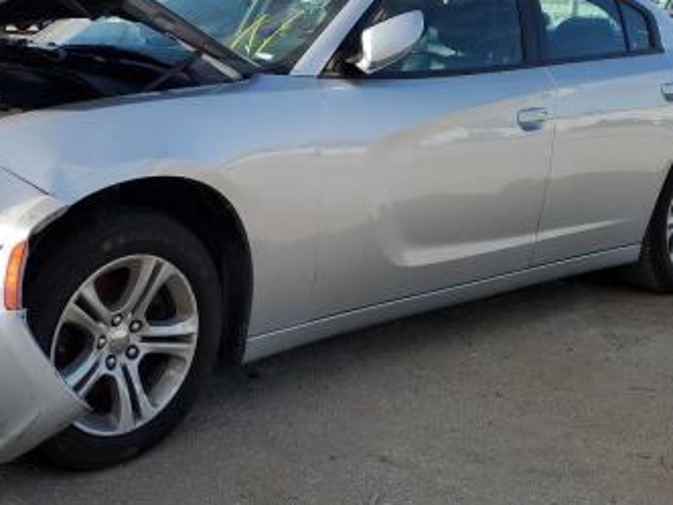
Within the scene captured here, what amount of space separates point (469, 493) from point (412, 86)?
1.50 m

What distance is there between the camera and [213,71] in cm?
357

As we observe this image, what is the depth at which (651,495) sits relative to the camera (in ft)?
11.4

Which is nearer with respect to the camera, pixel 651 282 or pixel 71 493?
pixel 71 493

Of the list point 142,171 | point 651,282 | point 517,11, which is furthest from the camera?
point 651,282

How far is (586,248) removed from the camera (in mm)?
5017

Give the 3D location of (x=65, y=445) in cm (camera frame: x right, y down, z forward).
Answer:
(-79, 57, 314)

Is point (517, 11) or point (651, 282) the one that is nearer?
point (517, 11)

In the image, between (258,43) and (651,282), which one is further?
(651,282)

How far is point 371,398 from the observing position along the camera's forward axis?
159 inches

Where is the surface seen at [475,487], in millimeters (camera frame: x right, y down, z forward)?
(420, 719, 3417)

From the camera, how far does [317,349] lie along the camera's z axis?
4474mm

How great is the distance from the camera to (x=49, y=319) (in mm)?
2955

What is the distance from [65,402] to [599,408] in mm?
2094

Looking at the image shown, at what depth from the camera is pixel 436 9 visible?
4278 mm

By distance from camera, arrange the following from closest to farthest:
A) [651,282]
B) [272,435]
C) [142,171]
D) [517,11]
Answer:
[142,171], [272,435], [517,11], [651,282]

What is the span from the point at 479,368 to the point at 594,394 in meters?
0.45

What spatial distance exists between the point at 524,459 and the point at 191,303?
1208mm

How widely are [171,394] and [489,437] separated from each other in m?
1.12

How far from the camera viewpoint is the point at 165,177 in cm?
319

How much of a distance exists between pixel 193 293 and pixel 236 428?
59 cm

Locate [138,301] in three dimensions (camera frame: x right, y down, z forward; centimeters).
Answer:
(-60, 15, 325)

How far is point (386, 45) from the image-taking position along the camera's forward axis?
3631 millimetres
